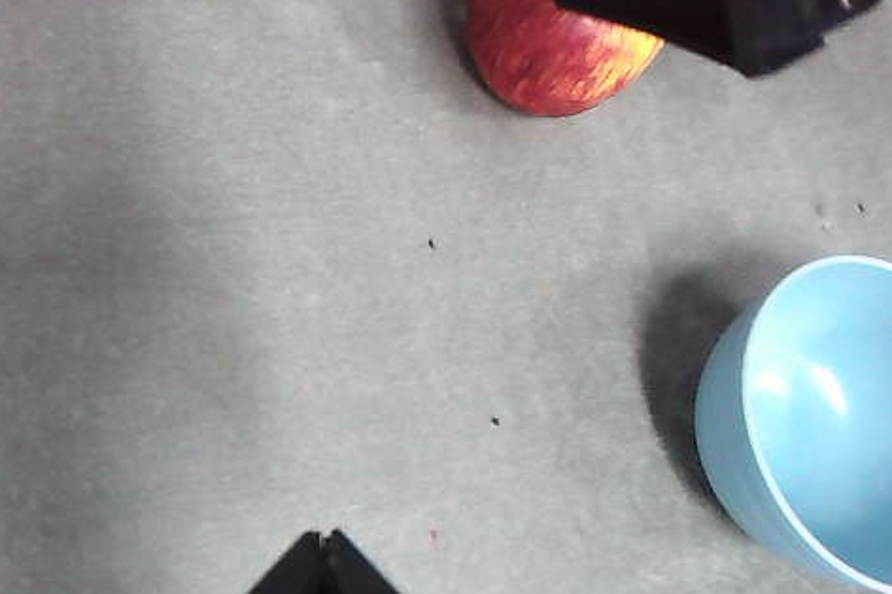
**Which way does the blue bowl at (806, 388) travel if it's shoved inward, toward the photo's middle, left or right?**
Left.

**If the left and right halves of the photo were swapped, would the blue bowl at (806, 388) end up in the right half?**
No.

